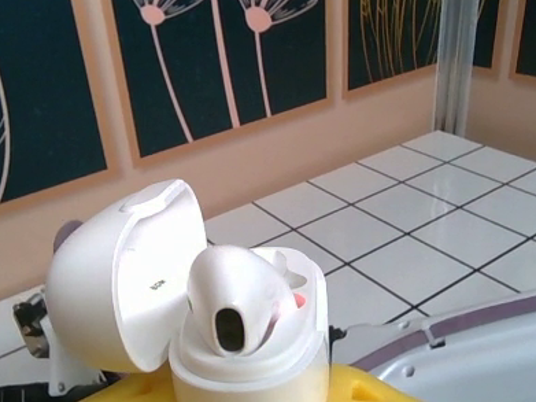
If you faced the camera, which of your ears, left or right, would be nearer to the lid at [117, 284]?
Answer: right
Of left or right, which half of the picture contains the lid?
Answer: left
